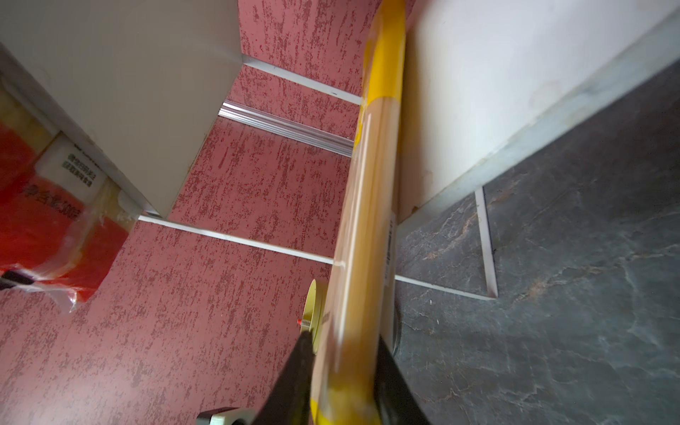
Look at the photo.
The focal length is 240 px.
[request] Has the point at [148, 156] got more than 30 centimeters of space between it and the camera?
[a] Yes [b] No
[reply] [b]
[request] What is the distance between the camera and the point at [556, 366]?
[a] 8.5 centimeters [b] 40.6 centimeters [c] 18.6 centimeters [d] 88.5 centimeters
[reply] [c]
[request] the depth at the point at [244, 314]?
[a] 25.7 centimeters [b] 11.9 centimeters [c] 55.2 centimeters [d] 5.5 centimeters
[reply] [c]
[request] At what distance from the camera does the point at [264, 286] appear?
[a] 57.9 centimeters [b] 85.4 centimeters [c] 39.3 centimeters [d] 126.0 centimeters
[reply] [a]
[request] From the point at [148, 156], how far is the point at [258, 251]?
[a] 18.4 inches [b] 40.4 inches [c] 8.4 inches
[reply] [a]
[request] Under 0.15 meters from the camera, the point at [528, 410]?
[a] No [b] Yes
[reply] [a]
